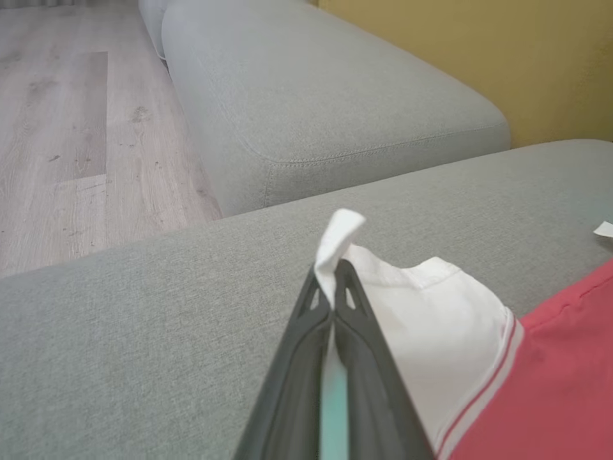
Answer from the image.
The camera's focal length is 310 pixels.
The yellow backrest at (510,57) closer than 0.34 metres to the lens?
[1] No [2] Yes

1

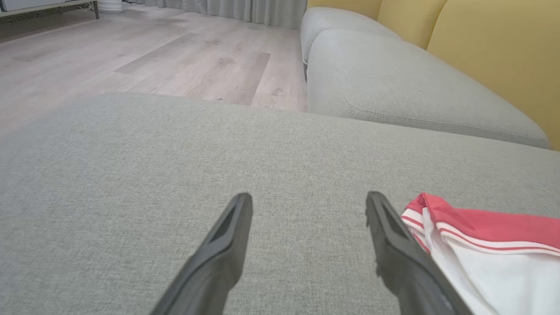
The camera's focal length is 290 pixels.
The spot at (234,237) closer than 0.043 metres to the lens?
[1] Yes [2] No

2

